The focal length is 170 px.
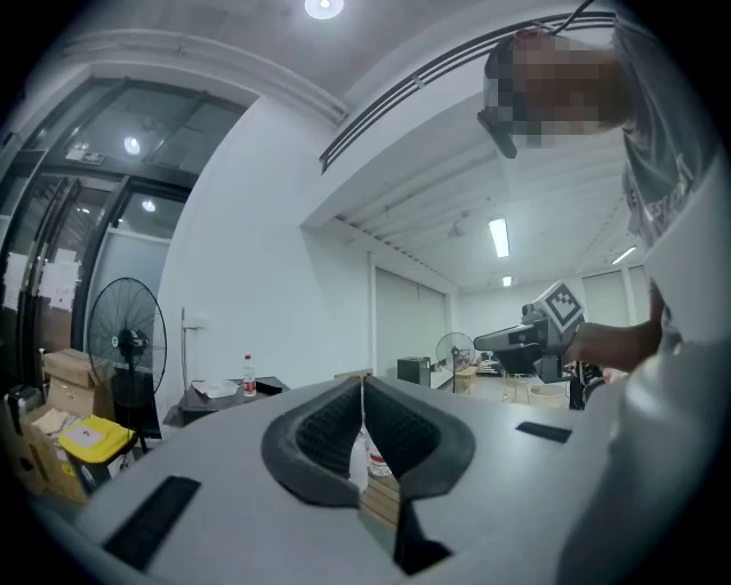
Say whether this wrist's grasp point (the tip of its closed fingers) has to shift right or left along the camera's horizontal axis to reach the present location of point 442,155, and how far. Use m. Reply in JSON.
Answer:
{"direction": "right", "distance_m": 0.672}

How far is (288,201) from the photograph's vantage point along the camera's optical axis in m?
1.750

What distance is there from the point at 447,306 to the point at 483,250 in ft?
8.066

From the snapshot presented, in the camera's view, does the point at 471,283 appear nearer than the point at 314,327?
No

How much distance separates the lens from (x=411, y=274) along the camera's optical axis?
3.474 metres

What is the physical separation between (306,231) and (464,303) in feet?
16.605

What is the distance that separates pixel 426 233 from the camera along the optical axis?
240.7cm

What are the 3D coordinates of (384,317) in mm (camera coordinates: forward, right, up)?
(2836, 347, -396)

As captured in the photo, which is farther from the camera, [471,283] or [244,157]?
[471,283]

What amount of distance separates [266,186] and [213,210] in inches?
25.73

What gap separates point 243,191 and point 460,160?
2.090 meters

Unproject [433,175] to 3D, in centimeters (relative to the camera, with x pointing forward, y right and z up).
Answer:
(140.1, 67.2, 113.6)

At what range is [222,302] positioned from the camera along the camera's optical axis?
119.0 centimetres

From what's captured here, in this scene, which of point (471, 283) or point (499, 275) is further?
point (471, 283)

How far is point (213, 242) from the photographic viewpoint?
1177 millimetres

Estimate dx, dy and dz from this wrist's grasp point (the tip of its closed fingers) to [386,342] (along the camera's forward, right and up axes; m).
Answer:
(2.674, 0.375, -0.759)

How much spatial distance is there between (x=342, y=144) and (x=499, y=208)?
7.072ft

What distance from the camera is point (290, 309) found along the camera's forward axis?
5.331 ft

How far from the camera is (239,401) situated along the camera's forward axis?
0.650m

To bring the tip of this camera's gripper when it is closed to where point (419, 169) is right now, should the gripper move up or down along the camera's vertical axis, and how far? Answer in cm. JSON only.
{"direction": "up", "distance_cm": 120.5}

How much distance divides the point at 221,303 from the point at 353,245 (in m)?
1.757

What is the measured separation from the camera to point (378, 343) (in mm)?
2638

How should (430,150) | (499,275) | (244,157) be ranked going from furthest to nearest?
(499,275) → (244,157) → (430,150)

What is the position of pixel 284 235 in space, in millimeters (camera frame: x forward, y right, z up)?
(1683, -830, 609)

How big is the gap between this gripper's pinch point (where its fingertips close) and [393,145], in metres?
1.335

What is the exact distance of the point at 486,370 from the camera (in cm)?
386.9

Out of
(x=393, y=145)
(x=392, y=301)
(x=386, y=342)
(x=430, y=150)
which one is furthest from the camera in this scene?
(x=392, y=301)
